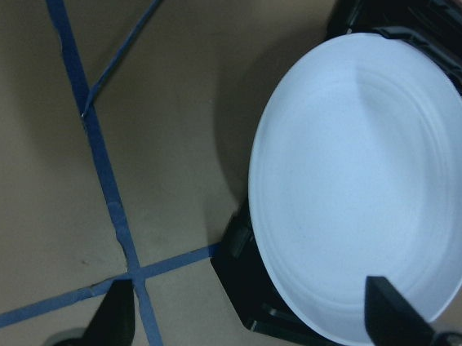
### distance camera the plate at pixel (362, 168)
Report lengths in cm.
28.5

### With depth held fixed, what translation aligns the gripper with the plate in cm?
9.6 to the right and 3.0 up

